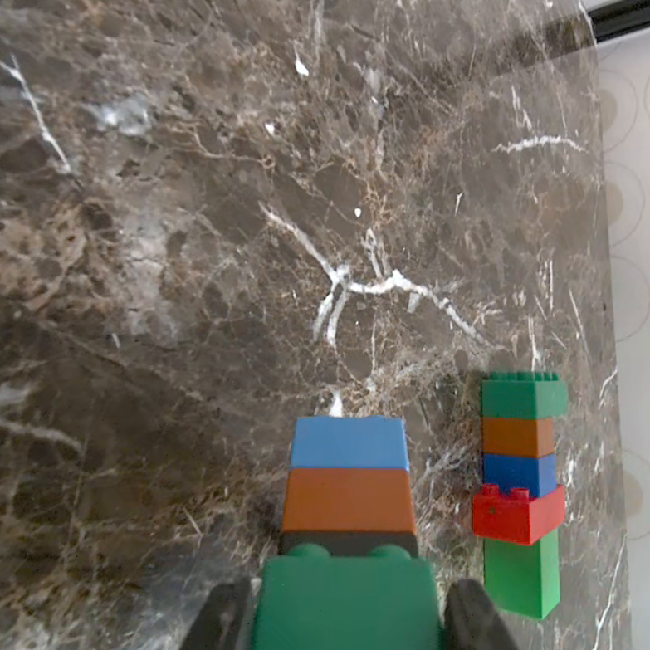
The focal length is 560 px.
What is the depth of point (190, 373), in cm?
16.0
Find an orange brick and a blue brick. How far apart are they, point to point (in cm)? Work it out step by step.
Orange brick: pixel (330, 497), depth ≈ 11.2 cm
Blue brick: pixel (336, 442), depth ≈ 12.4 cm
Gap in the image plane ≈ 0.7 cm
Depth gap = 12.4 − 11.2 = 1.2 cm
Total distance = √(gap in the image plane² + depth gap²) = √(0.7² + 1.2²) = 1.4 cm
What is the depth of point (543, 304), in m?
0.433
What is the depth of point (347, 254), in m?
0.226
